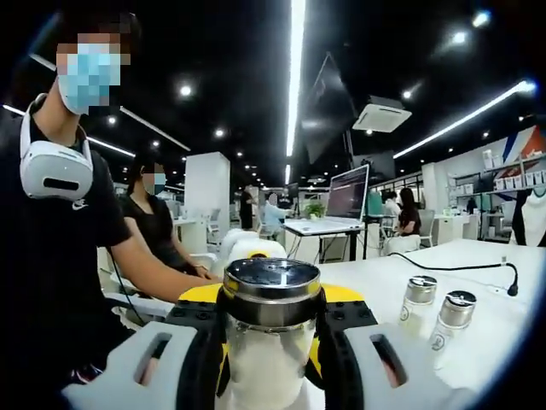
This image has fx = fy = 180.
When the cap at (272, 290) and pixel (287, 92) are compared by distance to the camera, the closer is the cap at (272, 290).
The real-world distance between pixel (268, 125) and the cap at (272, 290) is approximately 401.6 centimetres.
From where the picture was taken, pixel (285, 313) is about 7.5 centimetres away.
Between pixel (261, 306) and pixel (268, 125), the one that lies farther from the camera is pixel (268, 125).
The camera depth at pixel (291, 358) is 7.8 centimetres.
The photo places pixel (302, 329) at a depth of 8.2 centimetres.
